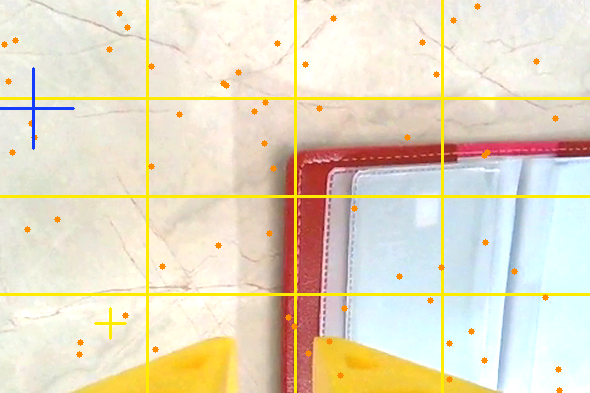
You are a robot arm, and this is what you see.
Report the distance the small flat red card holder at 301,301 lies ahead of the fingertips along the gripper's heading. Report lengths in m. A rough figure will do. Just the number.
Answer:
0.05
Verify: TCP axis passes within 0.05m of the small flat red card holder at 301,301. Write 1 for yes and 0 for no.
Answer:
1
